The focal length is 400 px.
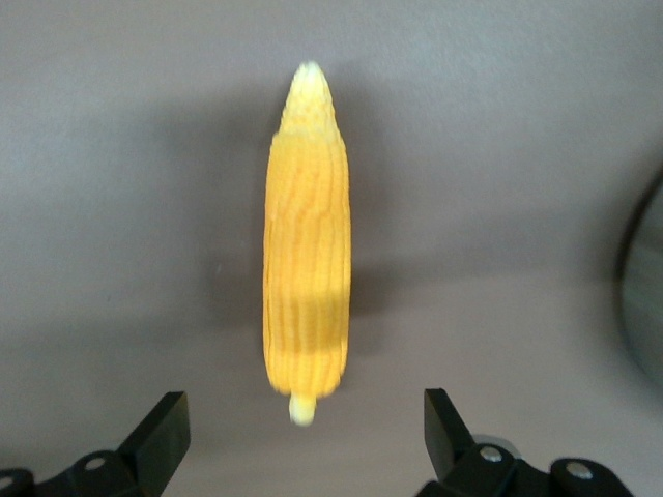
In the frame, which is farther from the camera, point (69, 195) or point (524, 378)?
point (524, 378)

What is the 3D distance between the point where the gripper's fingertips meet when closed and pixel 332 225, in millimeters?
81

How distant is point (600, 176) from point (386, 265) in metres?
0.128

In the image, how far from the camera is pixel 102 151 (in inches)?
9.04

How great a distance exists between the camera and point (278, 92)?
213mm

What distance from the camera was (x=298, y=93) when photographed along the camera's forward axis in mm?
193

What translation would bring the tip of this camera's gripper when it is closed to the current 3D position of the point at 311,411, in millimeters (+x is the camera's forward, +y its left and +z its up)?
(82, 3, -40)

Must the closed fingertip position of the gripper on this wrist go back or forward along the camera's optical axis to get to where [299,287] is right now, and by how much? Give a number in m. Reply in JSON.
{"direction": "forward", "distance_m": 0.043}

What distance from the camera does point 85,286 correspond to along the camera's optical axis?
0.262m

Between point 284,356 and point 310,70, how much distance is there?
0.151 metres

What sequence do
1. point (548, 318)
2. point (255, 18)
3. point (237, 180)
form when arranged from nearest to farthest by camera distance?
point (255, 18) → point (237, 180) → point (548, 318)

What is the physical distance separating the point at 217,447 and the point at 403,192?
0.240 m

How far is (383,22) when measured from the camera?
0.199 m

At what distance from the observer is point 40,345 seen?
0.924ft

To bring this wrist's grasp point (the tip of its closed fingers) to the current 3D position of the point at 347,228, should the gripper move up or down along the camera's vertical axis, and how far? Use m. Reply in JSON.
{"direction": "up", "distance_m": 0.071}

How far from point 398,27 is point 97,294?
245mm

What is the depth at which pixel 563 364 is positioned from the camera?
0.266m

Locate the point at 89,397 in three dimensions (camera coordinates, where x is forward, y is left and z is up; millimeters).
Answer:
(296, 182, -110)

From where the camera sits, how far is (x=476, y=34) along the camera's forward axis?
199 millimetres

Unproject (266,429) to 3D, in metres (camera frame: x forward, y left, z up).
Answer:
(0.298, 0.050, -0.134)

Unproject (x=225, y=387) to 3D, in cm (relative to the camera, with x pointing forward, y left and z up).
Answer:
(28.6, 7.8, -9.9)

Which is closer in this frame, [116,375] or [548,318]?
[548,318]

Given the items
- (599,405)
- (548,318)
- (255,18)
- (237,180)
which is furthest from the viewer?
(599,405)

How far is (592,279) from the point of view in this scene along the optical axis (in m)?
0.242

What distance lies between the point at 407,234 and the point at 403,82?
84mm

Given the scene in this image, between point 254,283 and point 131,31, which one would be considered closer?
point 131,31

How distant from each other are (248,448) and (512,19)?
0.327 metres
